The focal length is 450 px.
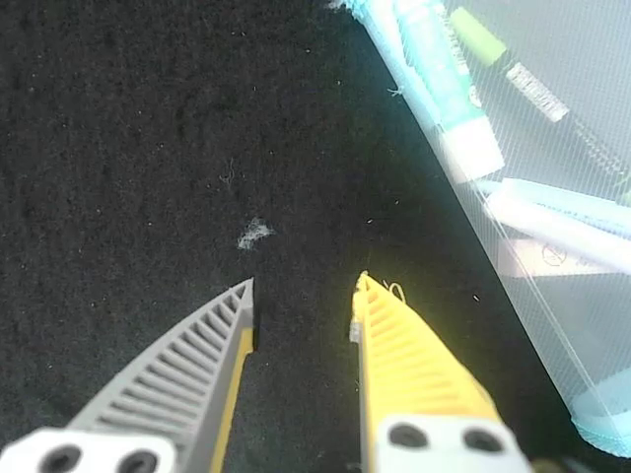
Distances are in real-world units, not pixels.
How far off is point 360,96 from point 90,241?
0.450 feet

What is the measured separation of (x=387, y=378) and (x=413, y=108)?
0.131 metres

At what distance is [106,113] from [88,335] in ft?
0.329

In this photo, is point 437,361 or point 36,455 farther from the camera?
point 437,361

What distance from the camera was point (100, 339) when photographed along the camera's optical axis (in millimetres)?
204

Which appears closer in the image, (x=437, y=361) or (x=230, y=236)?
(x=437, y=361)

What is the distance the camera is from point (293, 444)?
20.2 centimetres

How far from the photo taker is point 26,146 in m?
0.203

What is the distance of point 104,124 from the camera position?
201 mm

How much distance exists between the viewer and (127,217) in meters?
0.202

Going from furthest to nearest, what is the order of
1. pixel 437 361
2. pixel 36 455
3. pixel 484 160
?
pixel 484 160 > pixel 437 361 > pixel 36 455

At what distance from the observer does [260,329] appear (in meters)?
0.202

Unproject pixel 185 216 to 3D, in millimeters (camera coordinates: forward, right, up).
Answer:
(201, -53, 6)

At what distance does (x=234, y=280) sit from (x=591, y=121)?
0.540 feet

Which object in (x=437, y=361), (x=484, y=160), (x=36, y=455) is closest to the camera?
(x=36, y=455)

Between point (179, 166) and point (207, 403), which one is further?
point (179, 166)

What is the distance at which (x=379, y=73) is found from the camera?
0.197 meters

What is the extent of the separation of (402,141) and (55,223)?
0.160 metres

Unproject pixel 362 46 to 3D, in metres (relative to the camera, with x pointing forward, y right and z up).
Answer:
(0.196, 0.025, 0.080)

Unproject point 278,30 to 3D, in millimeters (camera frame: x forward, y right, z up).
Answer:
(198, -11, 88)

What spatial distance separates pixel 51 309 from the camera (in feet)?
0.671

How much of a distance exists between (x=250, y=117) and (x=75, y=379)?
0.143 meters

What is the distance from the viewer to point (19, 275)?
20.5cm
